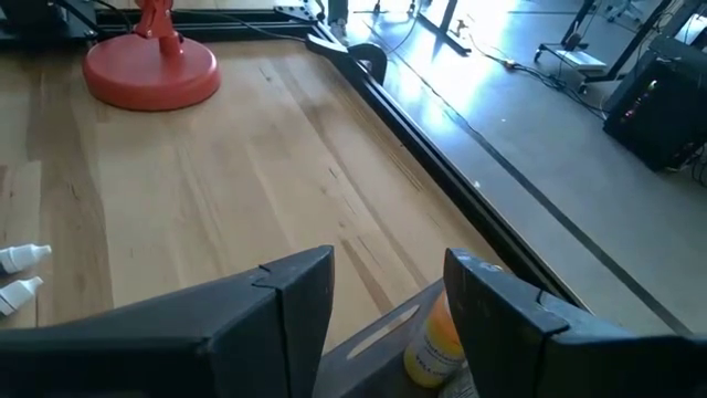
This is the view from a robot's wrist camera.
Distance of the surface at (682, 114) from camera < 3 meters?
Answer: Yes.
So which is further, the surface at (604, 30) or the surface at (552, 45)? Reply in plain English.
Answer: The surface at (604, 30), it's more distant.
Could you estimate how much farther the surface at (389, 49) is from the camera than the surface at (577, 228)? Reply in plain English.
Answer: Roughly 1.01 meters farther from the camera.
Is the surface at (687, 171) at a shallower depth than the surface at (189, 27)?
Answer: No.
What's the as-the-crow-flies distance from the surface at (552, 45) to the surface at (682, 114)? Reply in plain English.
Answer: My estimate is 1.24 meters.
